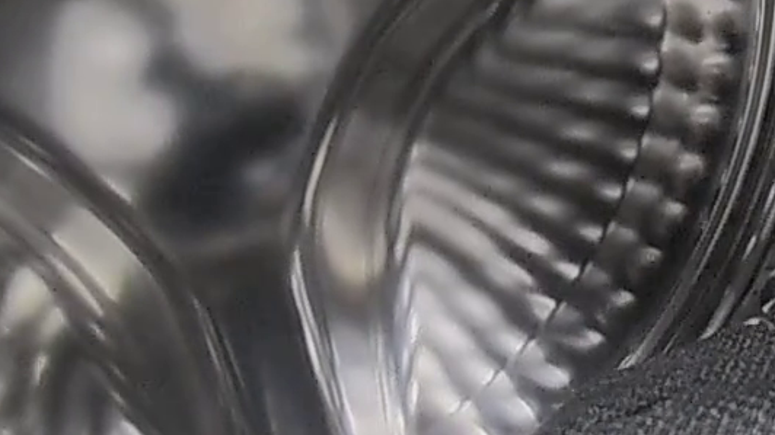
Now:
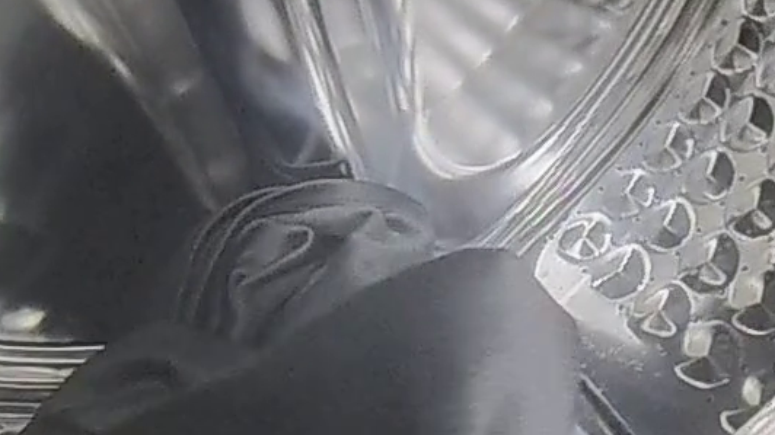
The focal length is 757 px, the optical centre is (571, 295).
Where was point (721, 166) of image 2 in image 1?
out of view
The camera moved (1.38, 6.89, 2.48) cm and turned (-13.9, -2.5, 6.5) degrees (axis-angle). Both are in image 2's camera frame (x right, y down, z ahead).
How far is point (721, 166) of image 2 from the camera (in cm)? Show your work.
Same point in image 1: out of view, so can't triangulate
Estimated depth ≈ 30.3 cm
